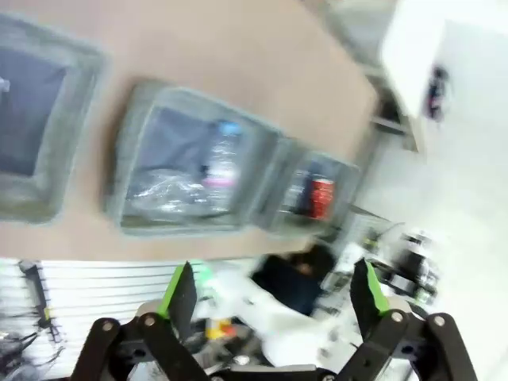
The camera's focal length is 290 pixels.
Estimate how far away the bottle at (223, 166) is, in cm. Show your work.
Actual span ≈ 17.1 cm
Opposite edges: (213, 211), (233, 122)
Apparent span = sqrt((233 - 213)^2 + (211 - 122)^2) = 91 px
Depth = focal length * actual span / apparent span = 290 * 17.1 / 91 = 54.5 cm
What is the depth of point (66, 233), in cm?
38.0
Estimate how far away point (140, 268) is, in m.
0.695
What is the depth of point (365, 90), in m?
0.840
